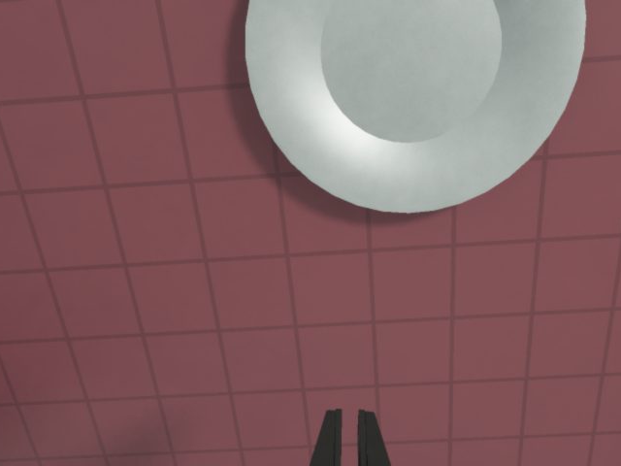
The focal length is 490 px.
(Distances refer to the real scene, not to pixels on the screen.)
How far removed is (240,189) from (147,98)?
0.202 feet

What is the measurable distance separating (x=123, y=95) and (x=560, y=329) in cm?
26.4

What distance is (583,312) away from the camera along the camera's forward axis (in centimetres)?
26.7

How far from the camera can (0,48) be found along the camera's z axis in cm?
23.6

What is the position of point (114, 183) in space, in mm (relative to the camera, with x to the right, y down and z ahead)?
(-101, -26, 257)

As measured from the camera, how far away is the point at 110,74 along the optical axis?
23.7 cm

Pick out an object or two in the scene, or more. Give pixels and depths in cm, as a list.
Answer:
- plate [411,91]: 22.7 cm

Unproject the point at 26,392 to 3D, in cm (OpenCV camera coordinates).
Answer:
(-17.4, 9.8, 31.0)

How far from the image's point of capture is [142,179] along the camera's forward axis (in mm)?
255

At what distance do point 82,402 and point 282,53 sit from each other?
0.243 meters

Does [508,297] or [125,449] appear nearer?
[508,297]

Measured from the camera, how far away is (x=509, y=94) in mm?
220

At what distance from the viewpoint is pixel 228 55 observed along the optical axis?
23.0cm

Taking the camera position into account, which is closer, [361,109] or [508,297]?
[361,109]

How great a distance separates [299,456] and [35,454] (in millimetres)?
172

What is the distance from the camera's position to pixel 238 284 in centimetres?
27.4

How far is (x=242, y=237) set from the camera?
0.865 feet
